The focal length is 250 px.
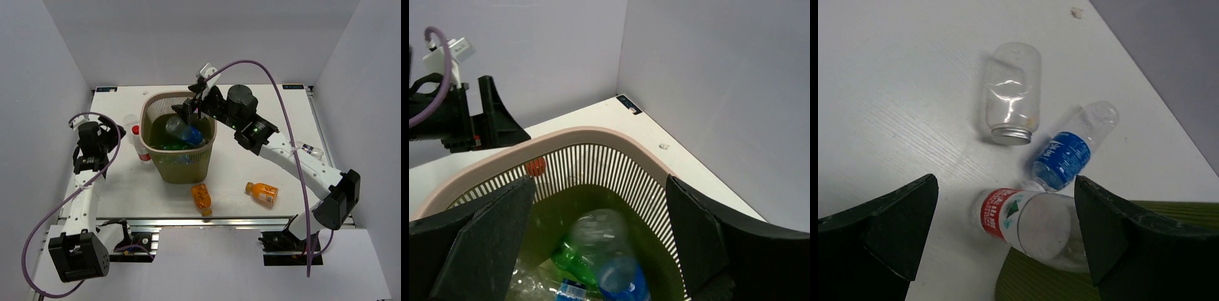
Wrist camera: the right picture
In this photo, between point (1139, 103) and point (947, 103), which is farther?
point (1139, 103)

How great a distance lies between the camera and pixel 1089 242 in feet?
0.388

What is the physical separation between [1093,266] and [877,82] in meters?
0.294

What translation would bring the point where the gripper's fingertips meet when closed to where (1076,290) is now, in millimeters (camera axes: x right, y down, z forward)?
(63, 111, 76)

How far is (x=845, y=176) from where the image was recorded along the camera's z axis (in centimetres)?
26.4

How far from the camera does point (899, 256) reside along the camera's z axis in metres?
0.101

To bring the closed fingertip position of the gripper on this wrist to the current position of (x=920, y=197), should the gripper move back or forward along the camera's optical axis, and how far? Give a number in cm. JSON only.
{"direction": "back", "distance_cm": 2.7}

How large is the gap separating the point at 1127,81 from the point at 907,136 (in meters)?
0.459

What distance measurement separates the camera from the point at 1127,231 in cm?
7.8

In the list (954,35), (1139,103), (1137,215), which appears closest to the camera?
(1137,215)

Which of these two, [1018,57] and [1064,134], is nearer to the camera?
[1018,57]

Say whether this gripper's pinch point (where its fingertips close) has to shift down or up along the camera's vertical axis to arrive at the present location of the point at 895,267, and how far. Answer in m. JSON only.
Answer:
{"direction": "down", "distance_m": 0.030}

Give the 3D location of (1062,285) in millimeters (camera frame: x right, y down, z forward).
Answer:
(48, 132, 243)

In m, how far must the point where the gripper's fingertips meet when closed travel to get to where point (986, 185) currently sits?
0.201

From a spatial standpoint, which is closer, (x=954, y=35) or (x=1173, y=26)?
(x=954, y=35)

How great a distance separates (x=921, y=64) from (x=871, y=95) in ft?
0.240

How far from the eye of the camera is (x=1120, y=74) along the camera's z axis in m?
0.514

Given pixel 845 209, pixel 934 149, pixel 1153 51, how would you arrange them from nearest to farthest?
pixel 845 209
pixel 934 149
pixel 1153 51

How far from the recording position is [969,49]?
0.347 meters

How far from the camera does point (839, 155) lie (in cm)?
26.2

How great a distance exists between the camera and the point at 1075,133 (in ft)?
1.415

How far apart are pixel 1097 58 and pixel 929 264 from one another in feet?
1.505

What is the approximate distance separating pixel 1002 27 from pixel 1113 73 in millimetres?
259

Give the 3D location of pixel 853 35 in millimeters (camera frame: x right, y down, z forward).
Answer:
(-183, -133, 277)

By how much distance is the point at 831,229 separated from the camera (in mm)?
65

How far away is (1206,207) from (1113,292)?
0.167 meters

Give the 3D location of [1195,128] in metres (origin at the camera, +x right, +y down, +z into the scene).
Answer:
(0.457, -0.060, 0.612)
